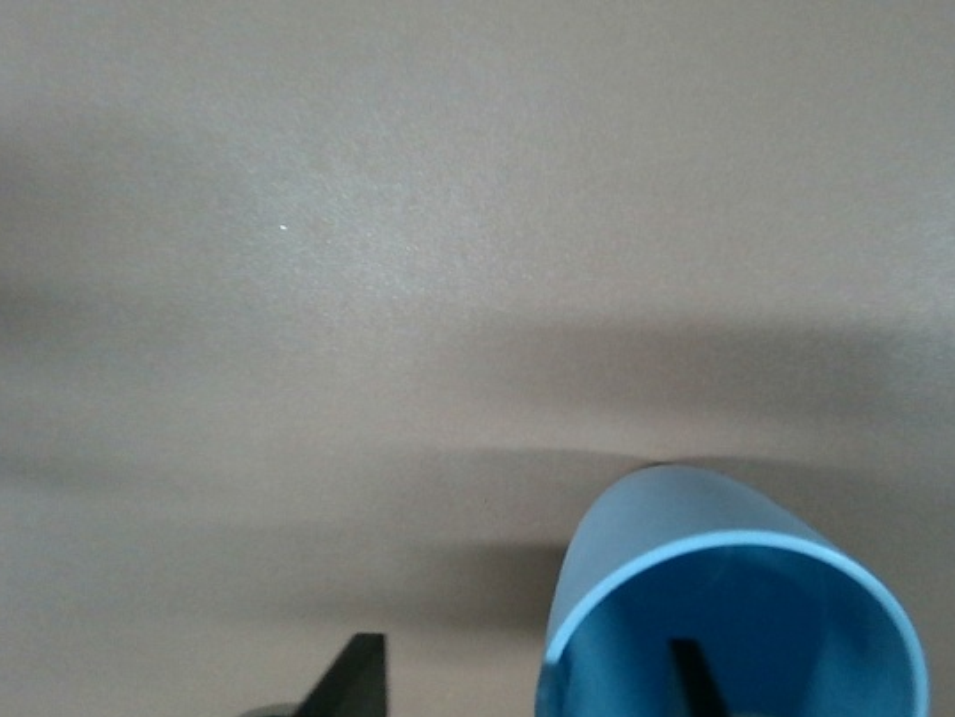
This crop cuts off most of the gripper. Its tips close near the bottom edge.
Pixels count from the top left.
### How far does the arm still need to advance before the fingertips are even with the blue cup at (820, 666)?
1.9 cm.

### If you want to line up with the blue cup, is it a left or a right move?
Right.

